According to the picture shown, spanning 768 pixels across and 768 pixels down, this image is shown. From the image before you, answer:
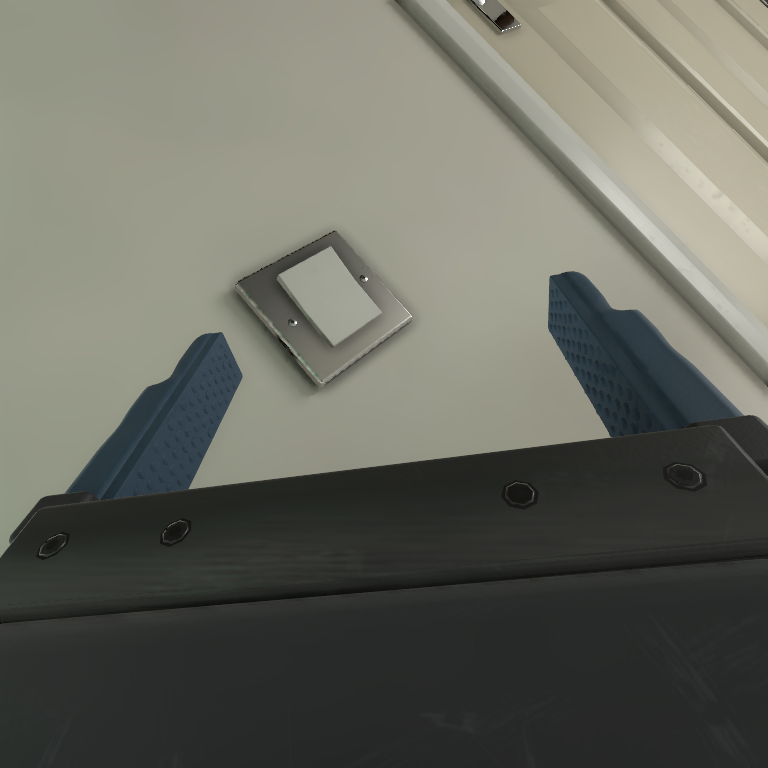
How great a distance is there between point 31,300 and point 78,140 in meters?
0.121

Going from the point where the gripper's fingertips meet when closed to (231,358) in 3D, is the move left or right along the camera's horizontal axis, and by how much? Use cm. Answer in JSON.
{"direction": "left", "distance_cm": 5.5}

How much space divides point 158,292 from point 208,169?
106mm

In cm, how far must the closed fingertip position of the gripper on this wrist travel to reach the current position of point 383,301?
15.2

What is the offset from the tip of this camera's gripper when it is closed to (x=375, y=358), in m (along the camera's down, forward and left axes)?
(0.002, 0.142, 0.006)

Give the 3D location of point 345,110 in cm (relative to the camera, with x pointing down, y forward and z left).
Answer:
(-23.3, 37.1, 3.3)

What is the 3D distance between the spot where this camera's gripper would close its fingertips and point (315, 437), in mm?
128

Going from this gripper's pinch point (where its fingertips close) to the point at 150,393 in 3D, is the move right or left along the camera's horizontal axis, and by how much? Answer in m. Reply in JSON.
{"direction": "left", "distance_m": 0.067}

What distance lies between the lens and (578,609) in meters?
0.045

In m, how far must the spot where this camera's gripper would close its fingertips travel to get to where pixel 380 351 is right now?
0.145

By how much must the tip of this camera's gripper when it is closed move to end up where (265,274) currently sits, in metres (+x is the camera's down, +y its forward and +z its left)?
(-0.051, 0.127, 0.076)

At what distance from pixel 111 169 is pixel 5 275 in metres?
0.096

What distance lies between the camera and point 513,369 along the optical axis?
326 mm

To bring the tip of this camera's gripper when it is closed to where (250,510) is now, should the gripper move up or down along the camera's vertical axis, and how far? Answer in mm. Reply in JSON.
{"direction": "down", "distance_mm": 38}

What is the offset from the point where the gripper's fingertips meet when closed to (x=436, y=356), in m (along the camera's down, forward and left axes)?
(-0.001, 0.157, -0.037)

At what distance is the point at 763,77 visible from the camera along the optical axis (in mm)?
702

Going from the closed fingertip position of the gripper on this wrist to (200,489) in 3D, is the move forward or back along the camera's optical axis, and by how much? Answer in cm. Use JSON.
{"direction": "back", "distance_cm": 8.0}

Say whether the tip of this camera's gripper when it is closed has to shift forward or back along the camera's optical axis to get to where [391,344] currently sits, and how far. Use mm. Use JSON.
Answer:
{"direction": "forward", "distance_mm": 150}

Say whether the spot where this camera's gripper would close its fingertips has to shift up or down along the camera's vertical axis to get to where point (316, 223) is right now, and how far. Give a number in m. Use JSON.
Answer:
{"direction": "up", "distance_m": 0.099}

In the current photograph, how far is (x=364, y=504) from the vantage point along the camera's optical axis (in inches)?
2.46
